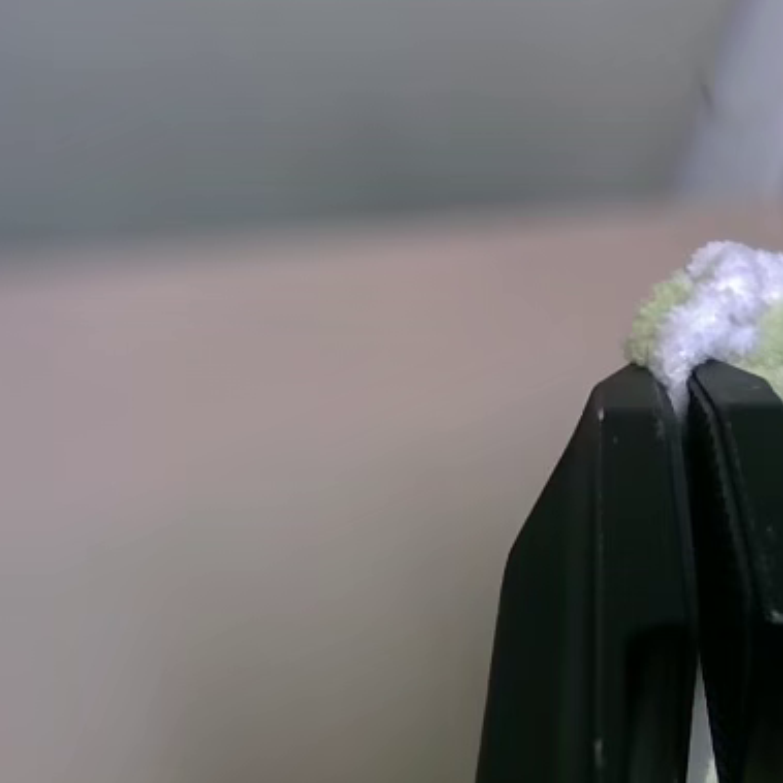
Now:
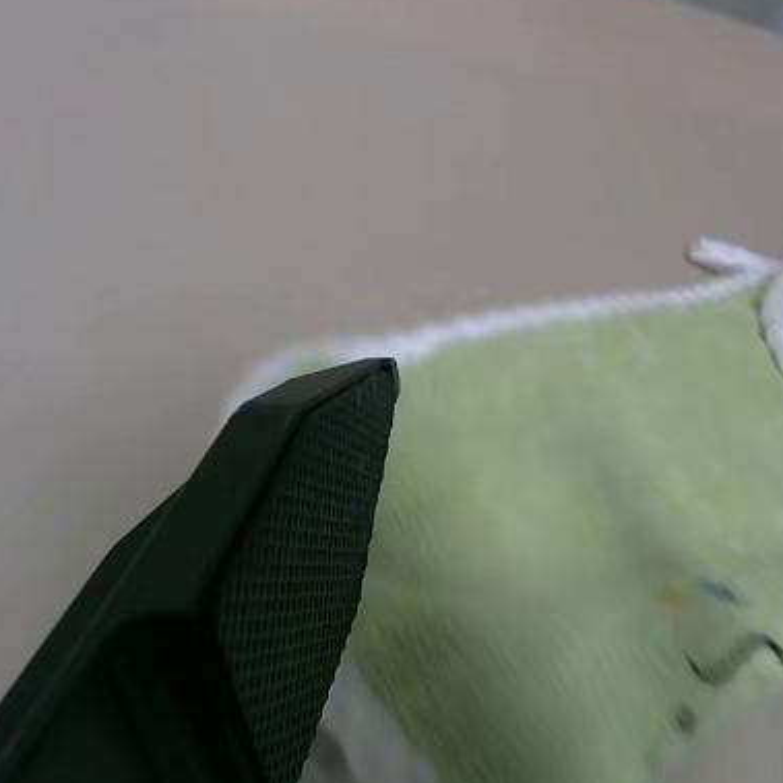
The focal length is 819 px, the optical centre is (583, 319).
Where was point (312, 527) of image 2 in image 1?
on the gripper
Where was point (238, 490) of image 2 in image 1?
on the gripper
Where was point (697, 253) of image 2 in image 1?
hidden
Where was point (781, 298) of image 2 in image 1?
out of view
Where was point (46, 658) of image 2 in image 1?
on the gripper
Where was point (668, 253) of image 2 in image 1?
hidden
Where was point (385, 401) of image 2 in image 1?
on the gripper
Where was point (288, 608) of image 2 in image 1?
on the gripper
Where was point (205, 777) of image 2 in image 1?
on the gripper
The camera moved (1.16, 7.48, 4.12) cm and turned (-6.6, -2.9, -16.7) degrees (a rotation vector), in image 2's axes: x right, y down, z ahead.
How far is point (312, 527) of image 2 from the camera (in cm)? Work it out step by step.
Match in image 1: it moves with the camera, so can't triangulate
Depth ≈ 7.5 cm
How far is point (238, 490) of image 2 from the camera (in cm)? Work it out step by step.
Match in image 1: it moves with the camera, so can't triangulate
Depth ≈ 6.6 cm
